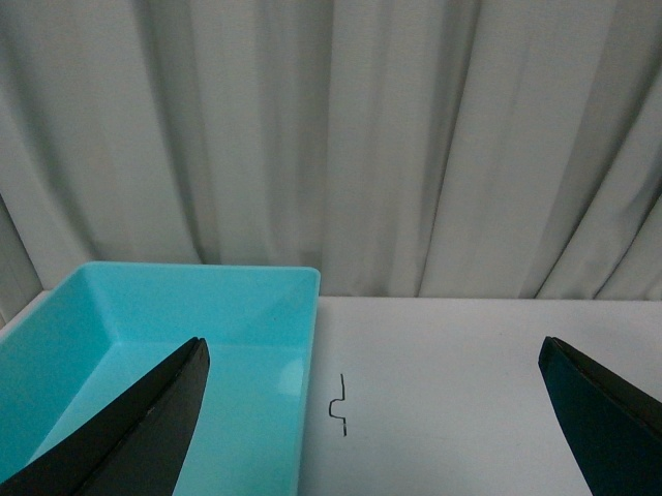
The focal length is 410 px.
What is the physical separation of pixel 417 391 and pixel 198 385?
0.35 m

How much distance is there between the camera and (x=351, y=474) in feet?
1.10

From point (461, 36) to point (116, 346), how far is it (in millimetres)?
475

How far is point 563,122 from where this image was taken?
1.294ft

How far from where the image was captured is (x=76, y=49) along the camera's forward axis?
1.250ft

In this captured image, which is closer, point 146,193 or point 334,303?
point 146,193

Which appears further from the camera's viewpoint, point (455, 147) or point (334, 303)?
point (334, 303)

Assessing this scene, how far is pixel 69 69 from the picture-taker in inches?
15.44

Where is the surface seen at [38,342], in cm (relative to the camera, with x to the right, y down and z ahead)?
(-25.9, 7.8, 36.2)

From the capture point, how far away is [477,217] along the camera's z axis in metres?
0.46

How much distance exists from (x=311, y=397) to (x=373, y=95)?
29.4cm

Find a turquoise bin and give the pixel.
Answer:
[207, 271]

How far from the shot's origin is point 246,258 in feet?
1.64

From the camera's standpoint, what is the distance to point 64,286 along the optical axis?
0.39 metres

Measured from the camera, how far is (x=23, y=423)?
34.1 cm

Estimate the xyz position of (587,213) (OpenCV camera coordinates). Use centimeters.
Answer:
(28.8, -4.6, 46.0)

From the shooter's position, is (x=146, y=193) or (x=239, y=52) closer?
(x=239, y=52)

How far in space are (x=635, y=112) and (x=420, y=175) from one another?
0.22 metres
